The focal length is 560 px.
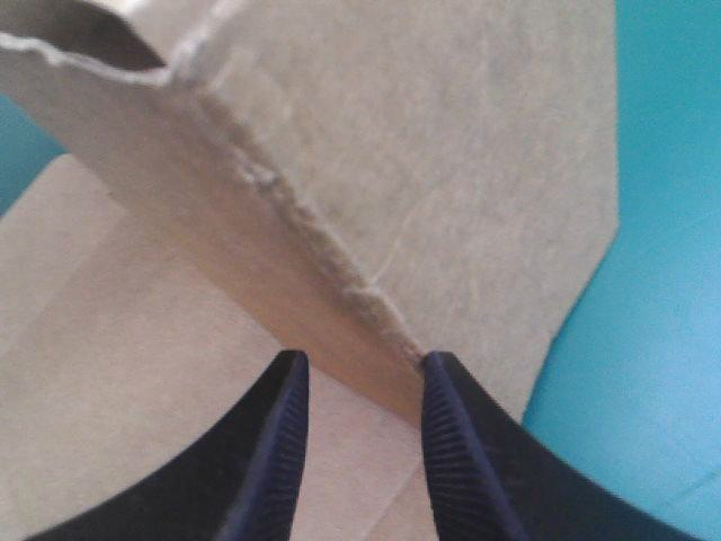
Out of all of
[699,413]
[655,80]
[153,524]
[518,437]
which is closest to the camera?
[153,524]

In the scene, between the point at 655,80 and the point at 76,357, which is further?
the point at 76,357

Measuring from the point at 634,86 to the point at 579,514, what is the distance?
214 millimetres

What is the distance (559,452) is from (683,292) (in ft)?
0.225

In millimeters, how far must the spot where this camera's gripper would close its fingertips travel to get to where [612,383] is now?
108

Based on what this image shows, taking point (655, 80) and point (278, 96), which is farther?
point (655, 80)

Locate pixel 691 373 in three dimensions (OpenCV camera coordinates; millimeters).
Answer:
(106, 41, 180)

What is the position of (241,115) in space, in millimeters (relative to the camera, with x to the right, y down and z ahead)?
(-15, -16, 70)

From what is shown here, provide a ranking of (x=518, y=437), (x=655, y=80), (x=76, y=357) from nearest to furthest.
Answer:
(x=518, y=437), (x=655, y=80), (x=76, y=357)

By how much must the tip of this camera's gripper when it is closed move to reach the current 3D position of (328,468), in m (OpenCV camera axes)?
(-0.014, 0.057, 0.100)

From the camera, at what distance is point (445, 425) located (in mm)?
97

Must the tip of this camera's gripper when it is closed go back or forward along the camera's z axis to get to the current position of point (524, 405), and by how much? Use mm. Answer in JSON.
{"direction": "forward", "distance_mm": 77}

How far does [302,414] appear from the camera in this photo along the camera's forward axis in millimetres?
110

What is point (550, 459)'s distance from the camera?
80 mm

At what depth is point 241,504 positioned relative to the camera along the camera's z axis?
0.066 m

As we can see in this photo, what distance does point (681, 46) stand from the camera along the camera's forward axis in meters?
0.232

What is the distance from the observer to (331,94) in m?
0.079

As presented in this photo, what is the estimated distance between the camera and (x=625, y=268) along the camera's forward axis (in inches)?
8.01

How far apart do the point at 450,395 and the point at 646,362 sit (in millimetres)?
120

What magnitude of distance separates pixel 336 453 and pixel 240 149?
17.9cm

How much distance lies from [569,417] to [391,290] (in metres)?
0.119

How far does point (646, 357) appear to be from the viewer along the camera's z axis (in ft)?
0.615

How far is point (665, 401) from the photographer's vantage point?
0.592ft

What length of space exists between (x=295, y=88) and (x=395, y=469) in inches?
6.80

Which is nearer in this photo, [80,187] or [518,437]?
[518,437]

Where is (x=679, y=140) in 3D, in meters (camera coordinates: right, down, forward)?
(0.123, -0.040, 0.215)

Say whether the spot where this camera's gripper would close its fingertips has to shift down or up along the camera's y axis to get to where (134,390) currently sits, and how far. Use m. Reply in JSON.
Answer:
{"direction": "down", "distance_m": 0.050}
